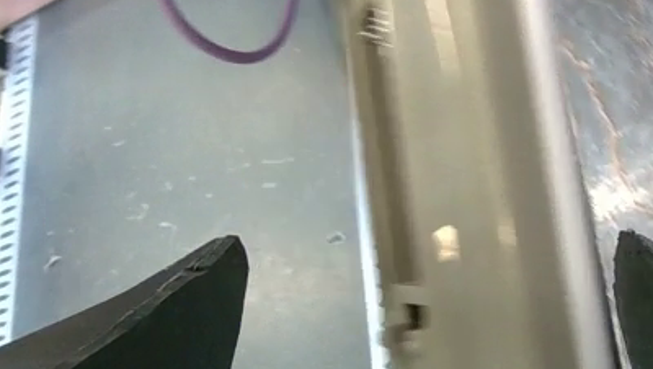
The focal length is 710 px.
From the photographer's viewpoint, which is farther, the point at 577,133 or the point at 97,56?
the point at 97,56

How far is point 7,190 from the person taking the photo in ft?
2.132

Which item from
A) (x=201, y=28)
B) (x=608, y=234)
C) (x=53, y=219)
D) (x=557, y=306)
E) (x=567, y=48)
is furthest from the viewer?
(x=53, y=219)

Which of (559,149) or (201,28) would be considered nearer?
(559,149)

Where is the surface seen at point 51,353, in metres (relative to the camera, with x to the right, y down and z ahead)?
(-0.032, 0.020, 0.091)

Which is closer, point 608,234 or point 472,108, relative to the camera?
point 472,108

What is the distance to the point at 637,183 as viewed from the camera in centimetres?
31.5

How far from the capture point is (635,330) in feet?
0.406

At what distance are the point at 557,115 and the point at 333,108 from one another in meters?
0.356

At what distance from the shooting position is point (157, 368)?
10.5cm

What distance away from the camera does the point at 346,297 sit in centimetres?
40.3

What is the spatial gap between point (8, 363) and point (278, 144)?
1.239 feet

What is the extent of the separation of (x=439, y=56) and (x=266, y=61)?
0.408m

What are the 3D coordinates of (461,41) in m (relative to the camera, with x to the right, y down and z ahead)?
(0.017, -0.018, 0.085)

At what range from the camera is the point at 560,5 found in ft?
1.181

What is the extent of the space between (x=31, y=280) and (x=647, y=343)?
1.833 ft

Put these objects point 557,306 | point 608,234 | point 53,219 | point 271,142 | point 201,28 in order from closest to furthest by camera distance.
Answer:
point 557,306, point 608,234, point 271,142, point 201,28, point 53,219

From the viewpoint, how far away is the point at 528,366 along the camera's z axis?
0.081 metres

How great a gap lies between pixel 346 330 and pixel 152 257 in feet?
0.581

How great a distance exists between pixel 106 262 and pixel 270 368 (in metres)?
0.179

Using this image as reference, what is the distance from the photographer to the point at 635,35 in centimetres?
33.0

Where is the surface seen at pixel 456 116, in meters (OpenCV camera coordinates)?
(0.016, -0.008, 0.087)

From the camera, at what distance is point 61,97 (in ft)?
2.083
